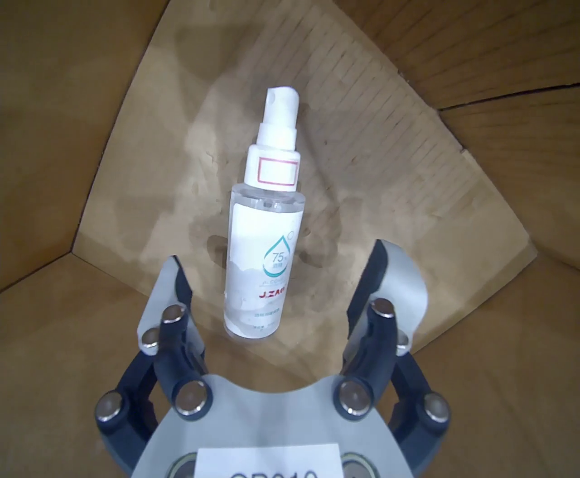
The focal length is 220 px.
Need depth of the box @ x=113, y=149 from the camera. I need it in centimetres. Approx. 12.8 centimetres.
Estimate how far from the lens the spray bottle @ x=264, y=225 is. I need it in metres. Approx. 0.101 metres.
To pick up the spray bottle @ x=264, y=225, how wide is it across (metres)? Approx. 0.036 metres.
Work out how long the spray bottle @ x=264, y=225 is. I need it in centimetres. Approx. 12.8 centimetres.
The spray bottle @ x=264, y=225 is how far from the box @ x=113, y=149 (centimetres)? Approx. 10.7 centimetres.
